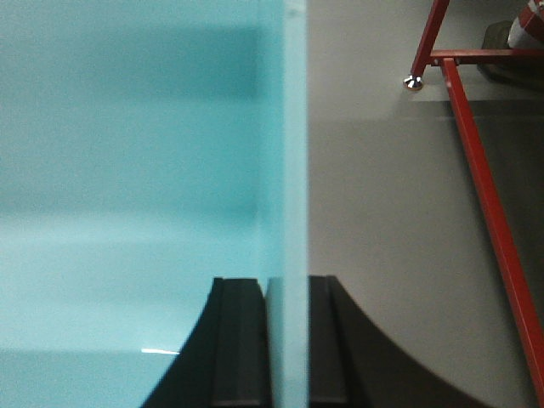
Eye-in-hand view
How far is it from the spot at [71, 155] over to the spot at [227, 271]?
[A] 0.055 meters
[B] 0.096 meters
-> [B] 0.096 meters
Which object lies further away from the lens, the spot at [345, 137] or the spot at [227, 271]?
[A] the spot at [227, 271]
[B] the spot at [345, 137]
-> [B] the spot at [345, 137]
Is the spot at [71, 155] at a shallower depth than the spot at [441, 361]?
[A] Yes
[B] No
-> [A] Yes
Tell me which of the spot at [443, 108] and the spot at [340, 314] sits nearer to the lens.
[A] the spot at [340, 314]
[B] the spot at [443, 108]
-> [A] the spot at [340, 314]
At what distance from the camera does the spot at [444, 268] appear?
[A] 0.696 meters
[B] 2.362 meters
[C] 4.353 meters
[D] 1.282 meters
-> [D] 1.282 meters
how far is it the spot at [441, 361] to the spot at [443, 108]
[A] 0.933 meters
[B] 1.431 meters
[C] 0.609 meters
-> [A] 0.933 meters
